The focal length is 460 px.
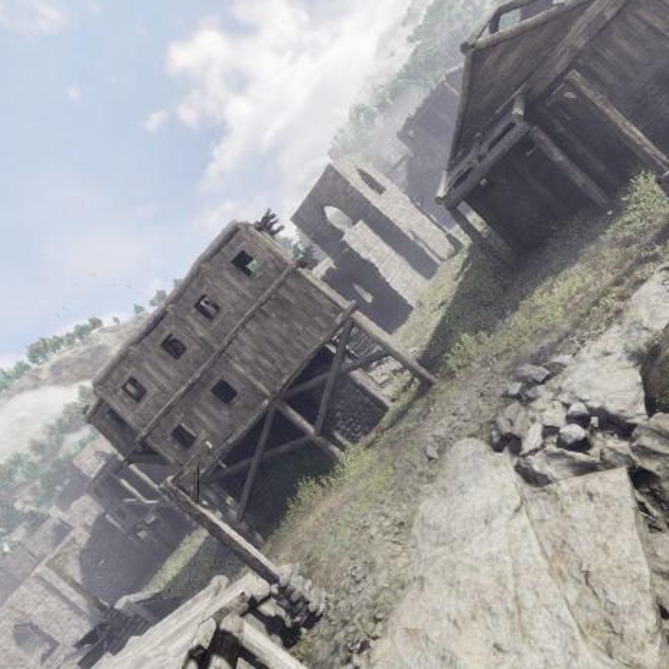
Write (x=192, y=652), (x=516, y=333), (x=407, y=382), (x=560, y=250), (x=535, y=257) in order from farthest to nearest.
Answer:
(x=407, y=382)
(x=535, y=257)
(x=560, y=250)
(x=516, y=333)
(x=192, y=652)

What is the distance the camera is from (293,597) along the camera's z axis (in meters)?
11.1

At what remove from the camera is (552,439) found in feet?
34.8

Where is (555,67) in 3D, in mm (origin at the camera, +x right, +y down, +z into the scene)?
(8176, -9917, 16493)

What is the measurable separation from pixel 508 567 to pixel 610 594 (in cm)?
151

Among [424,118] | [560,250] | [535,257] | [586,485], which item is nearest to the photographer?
[586,485]

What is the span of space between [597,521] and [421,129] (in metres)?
44.3

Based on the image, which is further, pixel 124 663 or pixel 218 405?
pixel 218 405

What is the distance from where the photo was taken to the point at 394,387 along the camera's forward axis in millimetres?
22763

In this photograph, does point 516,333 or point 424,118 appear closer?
point 516,333

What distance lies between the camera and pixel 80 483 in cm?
7898

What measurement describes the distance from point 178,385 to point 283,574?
9764 mm

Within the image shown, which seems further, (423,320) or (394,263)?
(394,263)

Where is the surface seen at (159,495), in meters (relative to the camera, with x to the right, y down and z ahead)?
(-15.87, 14.43, 42.74)

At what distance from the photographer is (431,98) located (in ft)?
148

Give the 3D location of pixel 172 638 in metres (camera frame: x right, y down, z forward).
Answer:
(-2.33, 4.33, 6.87)

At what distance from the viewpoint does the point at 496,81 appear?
58.3 feet

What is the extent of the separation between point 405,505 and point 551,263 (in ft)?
35.4

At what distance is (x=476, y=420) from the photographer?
13.4 meters

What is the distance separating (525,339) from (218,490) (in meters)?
32.8

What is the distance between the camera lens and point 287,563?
1516 centimetres

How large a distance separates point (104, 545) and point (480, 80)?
160ft

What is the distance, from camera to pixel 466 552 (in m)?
9.04
